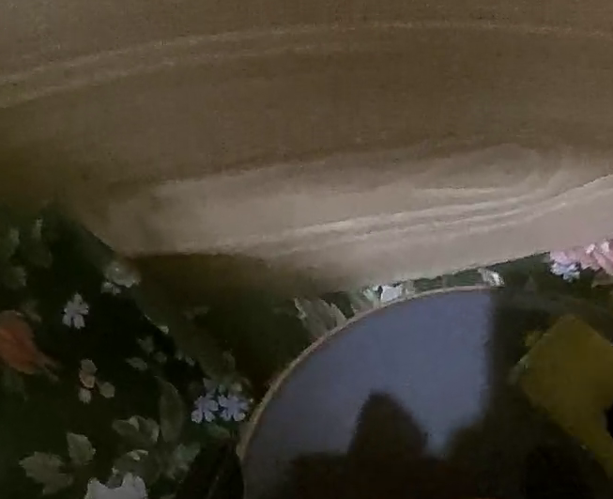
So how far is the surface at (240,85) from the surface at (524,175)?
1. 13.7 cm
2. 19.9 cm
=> 1.
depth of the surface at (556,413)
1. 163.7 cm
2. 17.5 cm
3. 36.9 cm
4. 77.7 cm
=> 2.
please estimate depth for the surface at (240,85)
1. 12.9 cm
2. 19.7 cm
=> 2.
